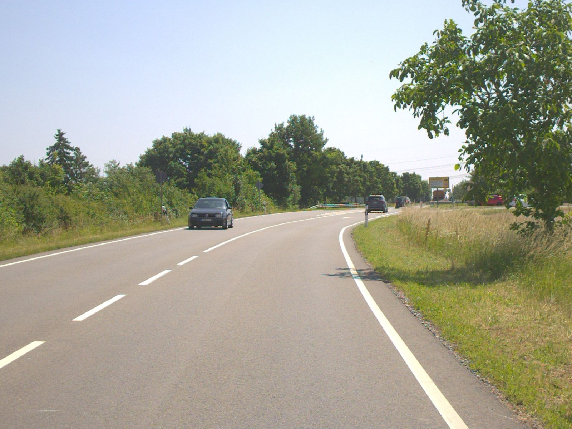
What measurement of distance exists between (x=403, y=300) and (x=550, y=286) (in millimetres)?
2309

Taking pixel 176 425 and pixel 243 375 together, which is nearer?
pixel 176 425

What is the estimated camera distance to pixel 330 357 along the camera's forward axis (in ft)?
38.1

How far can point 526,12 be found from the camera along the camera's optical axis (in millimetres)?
23372

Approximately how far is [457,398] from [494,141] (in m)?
14.6

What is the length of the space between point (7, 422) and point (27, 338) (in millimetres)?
4684

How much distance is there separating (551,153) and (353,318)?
951 cm

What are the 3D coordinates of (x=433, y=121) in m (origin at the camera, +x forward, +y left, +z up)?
(24.22, -2.92, 1.83)

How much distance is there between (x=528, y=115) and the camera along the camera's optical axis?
21.9 m

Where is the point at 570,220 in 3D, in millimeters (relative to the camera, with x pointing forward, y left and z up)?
(24245, -5629, -123)

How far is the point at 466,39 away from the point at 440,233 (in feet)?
38.7

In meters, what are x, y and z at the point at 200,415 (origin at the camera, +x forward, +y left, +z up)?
(8.39, 0.58, -1.37)

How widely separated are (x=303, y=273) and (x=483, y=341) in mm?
11102

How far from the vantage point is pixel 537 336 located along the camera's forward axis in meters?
13.6

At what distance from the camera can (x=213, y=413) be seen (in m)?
8.46

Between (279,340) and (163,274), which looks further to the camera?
(163,274)

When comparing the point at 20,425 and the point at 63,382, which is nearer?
the point at 20,425

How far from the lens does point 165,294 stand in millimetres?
18511

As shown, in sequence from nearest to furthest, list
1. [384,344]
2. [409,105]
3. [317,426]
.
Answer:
[317,426] < [384,344] < [409,105]

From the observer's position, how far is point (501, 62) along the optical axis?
2271 centimetres

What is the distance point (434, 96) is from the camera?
23.8m

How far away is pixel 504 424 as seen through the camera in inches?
323

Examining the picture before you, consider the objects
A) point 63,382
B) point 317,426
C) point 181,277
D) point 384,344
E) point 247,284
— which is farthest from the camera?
point 181,277
